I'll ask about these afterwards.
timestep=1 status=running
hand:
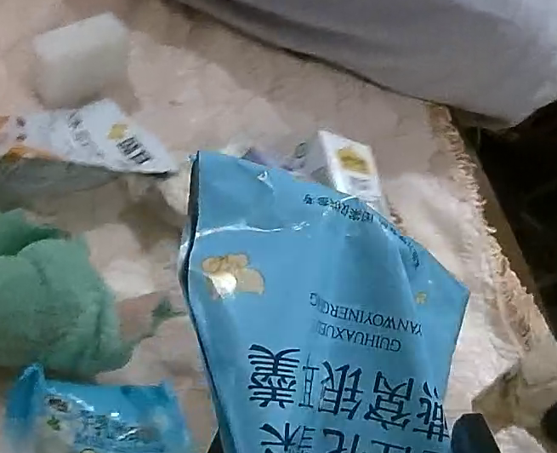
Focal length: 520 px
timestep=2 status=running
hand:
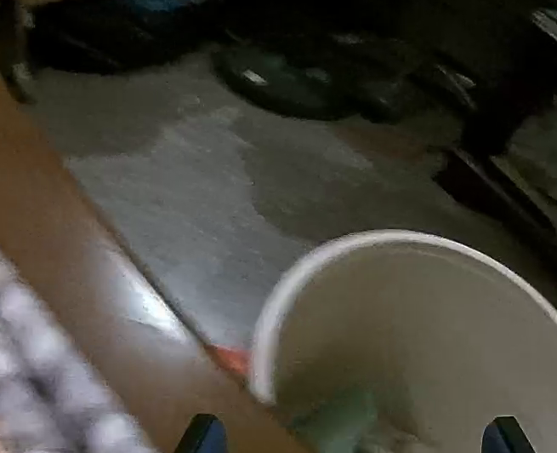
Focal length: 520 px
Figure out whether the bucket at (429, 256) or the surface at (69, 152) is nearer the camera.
Pretty sure it's the bucket at (429, 256).
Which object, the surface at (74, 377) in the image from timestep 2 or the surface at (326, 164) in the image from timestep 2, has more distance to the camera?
The surface at (326, 164) in the image from timestep 2 sits farther back.
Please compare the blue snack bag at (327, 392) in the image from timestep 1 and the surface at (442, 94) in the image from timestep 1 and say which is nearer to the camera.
That's the blue snack bag at (327, 392) in the image from timestep 1.
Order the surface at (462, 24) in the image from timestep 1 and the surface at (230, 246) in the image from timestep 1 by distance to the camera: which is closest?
Should be the surface at (230, 246) in the image from timestep 1.
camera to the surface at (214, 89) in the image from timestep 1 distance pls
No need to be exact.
Approximately 36 centimetres.
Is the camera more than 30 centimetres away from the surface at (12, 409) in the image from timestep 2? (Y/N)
N
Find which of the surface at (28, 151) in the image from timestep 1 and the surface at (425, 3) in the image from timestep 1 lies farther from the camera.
That would be the surface at (425, 3) in the image from timestep 1.
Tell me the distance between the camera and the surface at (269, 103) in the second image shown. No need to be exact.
Looks like 111 centimetres.
